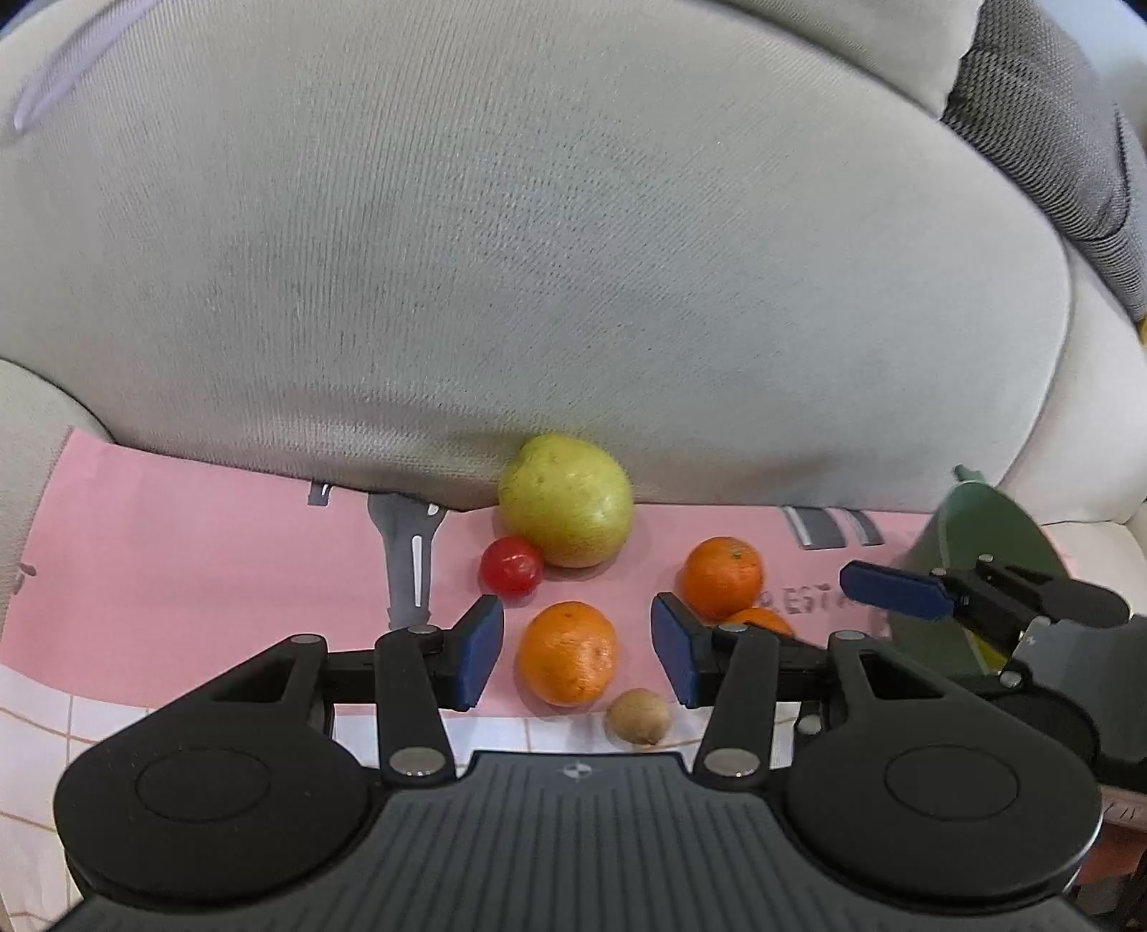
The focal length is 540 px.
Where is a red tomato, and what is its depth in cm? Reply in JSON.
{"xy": [511, 565], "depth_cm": 24.3}
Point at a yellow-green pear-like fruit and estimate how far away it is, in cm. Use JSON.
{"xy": [567, 499], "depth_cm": 25.5}
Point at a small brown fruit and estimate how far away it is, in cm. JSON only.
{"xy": [639, 717], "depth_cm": 21.0}
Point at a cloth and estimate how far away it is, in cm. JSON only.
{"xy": [180, 560], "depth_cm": 20.4}
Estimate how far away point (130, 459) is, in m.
0.226
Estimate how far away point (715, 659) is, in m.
0.103
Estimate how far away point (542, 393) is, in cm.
27.0
